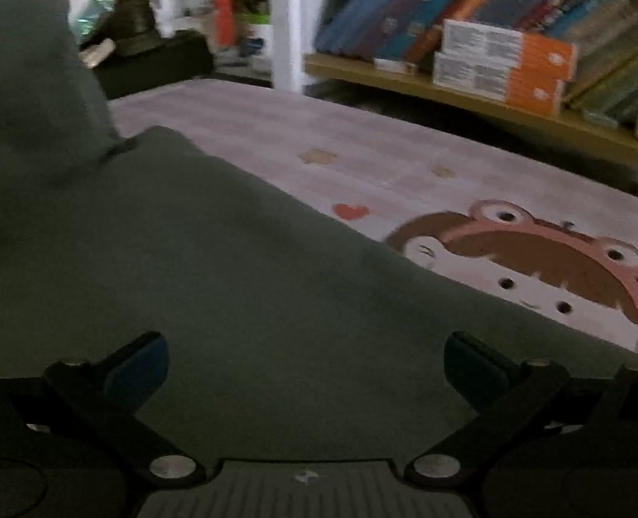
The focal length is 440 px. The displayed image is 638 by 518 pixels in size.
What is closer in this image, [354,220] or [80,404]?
[80,404]

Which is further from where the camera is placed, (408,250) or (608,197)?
(608,197)

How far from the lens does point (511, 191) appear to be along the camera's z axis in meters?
0.340

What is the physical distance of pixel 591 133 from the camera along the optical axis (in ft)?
1.225

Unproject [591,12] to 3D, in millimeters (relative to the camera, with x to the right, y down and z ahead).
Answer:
(293, -254, 358)

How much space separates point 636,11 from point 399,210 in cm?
35.8

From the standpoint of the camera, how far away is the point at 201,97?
0.567 metres

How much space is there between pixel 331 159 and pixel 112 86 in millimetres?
417

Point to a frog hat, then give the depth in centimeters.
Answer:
(556, 237), 28.1 centimeters

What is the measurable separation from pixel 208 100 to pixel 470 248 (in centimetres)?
42.1

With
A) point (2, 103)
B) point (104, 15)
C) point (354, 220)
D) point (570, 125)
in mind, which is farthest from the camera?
point (104, 15)

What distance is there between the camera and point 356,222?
0.294m

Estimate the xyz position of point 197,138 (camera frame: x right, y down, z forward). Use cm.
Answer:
(-12.2, -12.0, 42.8)

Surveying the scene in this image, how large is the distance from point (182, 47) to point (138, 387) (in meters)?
0.700

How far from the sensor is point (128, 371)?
100mm

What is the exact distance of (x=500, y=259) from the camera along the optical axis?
260 mm

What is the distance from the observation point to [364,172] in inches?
14.33

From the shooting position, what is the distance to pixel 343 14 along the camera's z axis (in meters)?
0.562
